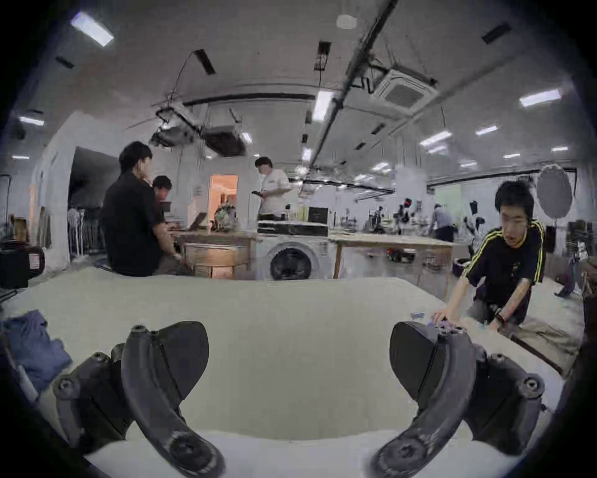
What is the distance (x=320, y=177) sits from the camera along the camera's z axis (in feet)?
26.213

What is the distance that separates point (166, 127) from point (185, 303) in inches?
235.94

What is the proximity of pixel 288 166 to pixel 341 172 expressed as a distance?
251.2 cm

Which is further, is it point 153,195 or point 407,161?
point 407,161

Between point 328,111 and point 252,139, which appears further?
point 252,139

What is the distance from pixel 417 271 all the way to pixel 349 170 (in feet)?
20.315

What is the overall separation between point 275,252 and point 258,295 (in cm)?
70.6

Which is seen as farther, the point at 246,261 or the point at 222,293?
the point at 246,261

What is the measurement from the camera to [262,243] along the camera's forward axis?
4.629 ft

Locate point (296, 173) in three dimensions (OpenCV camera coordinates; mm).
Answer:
(-92, -3031, 7864)

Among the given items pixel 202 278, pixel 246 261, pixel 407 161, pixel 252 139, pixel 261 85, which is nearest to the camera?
pixel 202 278

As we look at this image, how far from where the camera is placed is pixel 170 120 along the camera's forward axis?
3.643m

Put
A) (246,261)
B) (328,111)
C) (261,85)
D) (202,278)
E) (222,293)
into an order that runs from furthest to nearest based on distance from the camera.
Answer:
(328,111) → (261,85) → (246,261) → (202,278) → (222,293)

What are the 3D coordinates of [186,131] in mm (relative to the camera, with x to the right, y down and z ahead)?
(-3714, -3584, 4394)

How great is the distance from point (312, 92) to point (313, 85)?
0.659 ft

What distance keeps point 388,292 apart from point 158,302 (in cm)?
103.1

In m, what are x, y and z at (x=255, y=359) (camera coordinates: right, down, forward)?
(-0.104, 0.291, 0.356)

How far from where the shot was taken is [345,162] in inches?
307.89

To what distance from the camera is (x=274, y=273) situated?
1484 millimetres

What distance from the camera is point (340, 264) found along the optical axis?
155.8cm

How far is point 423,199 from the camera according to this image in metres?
5.524

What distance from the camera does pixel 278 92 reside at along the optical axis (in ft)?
10.432

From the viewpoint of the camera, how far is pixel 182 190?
5.167 m
